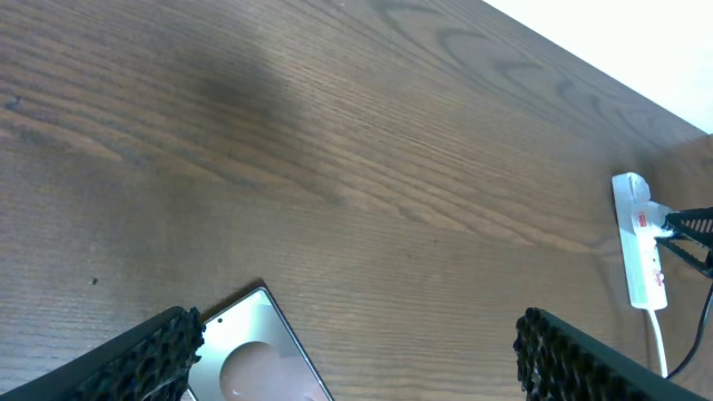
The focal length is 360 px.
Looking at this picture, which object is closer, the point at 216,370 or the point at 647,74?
the point at 216,370

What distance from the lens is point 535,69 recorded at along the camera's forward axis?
0.547m

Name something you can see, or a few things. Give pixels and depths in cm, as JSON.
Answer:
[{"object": "phone", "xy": [262, 362], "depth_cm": 27.5}]

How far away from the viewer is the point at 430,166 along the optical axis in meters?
0.401

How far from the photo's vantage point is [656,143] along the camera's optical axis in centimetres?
69.5

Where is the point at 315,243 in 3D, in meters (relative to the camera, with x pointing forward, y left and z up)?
(0.318, 0.038, -0.037)

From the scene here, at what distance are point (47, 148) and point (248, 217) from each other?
0.141 metres

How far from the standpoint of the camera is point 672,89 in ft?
2.278

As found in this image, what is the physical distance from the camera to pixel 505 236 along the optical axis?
0.432 m

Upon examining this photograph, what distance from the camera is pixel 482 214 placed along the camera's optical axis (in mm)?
423

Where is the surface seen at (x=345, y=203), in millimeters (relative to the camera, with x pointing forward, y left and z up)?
(341, 13, -2)

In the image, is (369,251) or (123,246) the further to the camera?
(369,251)

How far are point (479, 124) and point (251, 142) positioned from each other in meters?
0.289

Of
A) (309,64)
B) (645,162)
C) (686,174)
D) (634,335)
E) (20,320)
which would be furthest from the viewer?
(686,174)

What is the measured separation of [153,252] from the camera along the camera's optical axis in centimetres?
25.8

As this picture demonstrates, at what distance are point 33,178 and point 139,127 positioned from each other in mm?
73

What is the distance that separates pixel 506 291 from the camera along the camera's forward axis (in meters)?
0.413

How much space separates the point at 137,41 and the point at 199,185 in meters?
0.125
